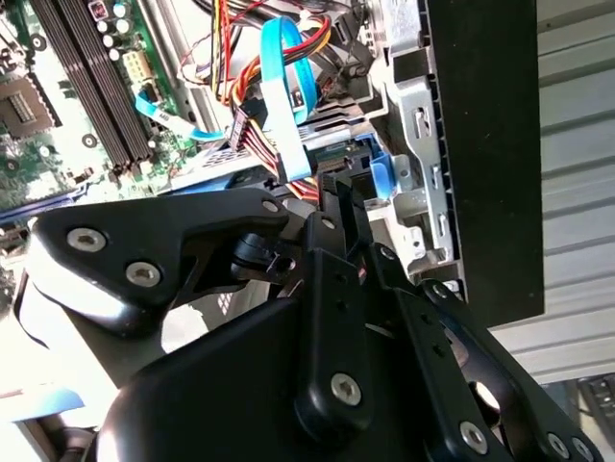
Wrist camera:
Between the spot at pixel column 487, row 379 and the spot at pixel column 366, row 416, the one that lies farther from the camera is the spot at pixel column 487, row 379.
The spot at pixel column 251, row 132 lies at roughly 6.1 inches from the camera.
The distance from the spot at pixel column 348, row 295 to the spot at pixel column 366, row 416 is 1.2 inches.
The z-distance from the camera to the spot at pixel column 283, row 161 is 4.9 inches.
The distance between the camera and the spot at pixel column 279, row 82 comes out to 4.9 inches.
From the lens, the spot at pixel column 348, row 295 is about 3.5 inches away.
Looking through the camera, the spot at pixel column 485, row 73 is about 5.2 inches away.
